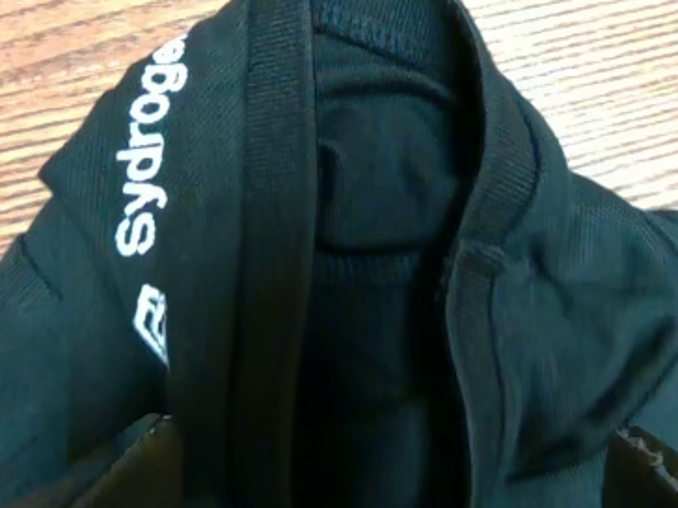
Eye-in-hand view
which direction should the robot hand go, and how much, to face the black fabric located at x=442, y=315 straight on

right by 0.9 cm, then up by 0.8 cm

How far must I push the gripper forward so the fingertips line up with the black fabric located at x=442, y=315?
[A] 2.6 cm
[B] 4.8 cm
[C] 9.1 cm
[D] 1.4 cm

A

